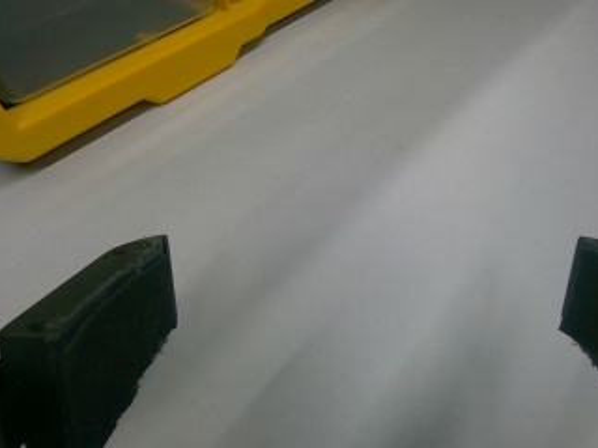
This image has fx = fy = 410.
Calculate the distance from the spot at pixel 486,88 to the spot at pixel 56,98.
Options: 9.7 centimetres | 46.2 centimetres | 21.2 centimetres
21.2 centimetres

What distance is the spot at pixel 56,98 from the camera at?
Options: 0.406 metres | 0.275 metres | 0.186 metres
0.186 metres

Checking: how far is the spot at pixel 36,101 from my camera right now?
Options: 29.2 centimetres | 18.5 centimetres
18.5 centimetres

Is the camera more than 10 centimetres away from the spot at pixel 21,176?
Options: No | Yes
Yes

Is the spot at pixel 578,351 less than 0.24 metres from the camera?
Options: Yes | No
Yes

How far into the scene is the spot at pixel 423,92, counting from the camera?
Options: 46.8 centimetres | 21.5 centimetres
21.5 centimetres

